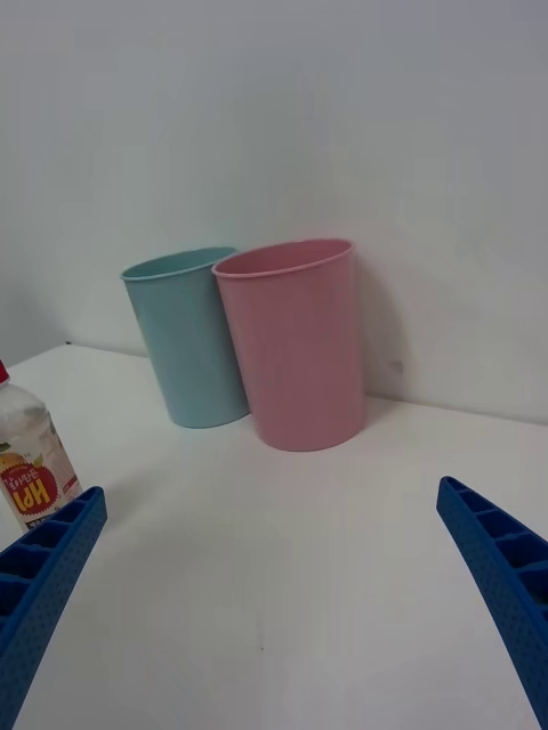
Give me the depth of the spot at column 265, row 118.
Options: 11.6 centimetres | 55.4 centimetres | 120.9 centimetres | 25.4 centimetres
55.4 centimetres

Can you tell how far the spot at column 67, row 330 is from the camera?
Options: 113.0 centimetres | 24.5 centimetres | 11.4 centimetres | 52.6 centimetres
113.0 centimetres

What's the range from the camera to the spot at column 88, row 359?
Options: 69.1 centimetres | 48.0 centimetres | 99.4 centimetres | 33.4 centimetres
99.4 centimetres

